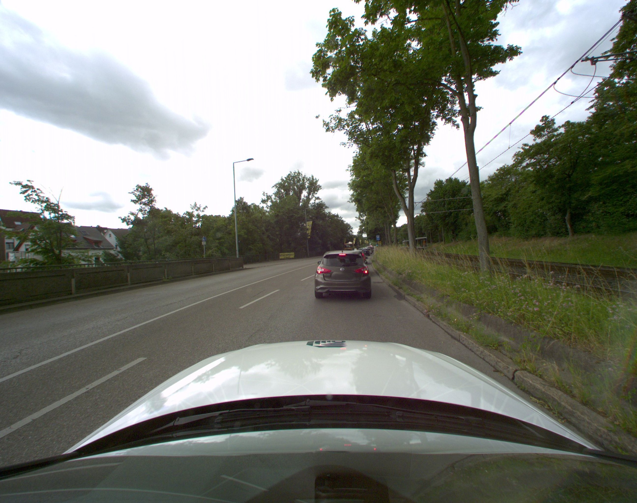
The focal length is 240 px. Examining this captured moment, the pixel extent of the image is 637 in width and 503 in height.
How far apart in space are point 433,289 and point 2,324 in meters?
10.2

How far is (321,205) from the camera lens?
64988mm

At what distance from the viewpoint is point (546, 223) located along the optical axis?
21.4 m

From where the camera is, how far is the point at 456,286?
520 cm

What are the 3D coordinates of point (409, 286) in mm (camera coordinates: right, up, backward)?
(2967, -1222, -8217)

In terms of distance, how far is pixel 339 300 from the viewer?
7075mm

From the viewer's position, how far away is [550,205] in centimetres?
1939

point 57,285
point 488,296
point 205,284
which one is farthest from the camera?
point 205,284

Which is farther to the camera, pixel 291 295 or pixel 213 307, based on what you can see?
pixel 291 295

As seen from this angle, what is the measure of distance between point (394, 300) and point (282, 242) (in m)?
40.9

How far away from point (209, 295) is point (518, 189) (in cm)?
3701

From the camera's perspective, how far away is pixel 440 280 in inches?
234

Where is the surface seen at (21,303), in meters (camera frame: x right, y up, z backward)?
(-8.80, -1.53, -6.94)

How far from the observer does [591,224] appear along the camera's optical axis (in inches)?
696

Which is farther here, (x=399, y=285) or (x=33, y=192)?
(x=33, y=192)

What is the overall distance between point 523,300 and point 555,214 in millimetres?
24058

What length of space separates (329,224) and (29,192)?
61549 mm

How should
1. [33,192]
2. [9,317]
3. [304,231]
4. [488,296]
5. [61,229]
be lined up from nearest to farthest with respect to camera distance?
[488,296] < [9,317] < [33,192] < [61,229] < [304,231]

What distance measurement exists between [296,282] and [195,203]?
27.1 meters

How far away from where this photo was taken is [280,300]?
7.37m

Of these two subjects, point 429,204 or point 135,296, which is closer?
point 135,296

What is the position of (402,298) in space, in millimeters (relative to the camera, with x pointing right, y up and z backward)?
(2448, -1461, -7322)

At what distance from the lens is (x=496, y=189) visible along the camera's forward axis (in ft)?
112
